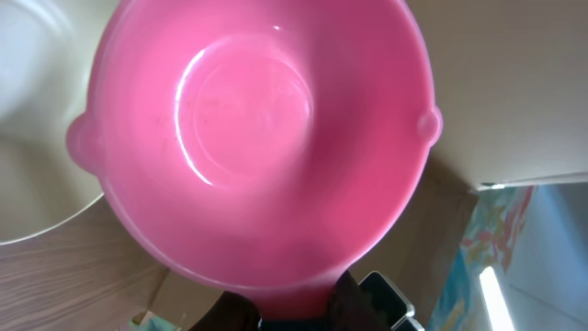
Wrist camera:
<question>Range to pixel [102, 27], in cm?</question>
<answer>20.9 cm</answer>
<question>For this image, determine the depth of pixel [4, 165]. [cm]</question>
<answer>20.6 cm</answer>
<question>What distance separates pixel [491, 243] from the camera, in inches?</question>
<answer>100.6 in</answer>
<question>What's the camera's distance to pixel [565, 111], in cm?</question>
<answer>49.6 cm</answer>
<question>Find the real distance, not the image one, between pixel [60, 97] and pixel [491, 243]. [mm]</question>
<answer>3073 mm</answer>
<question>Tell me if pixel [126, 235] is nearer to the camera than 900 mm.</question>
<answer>yes</answer>
